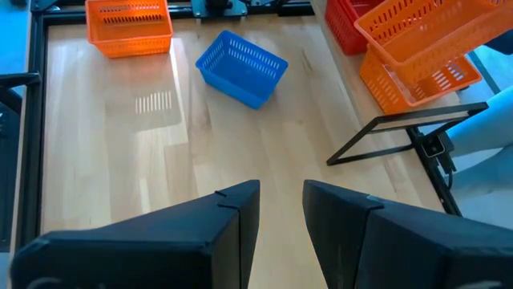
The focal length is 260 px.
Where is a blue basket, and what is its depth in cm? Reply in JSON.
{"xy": [243, 71], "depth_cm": 58.3}
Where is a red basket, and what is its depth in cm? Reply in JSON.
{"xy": [355, 45], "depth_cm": 42.3}
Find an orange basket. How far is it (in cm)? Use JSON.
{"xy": [129, 24], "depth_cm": 57.3}
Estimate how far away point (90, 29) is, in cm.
49.1
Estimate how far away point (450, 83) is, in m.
0.408
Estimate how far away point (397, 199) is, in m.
0.517
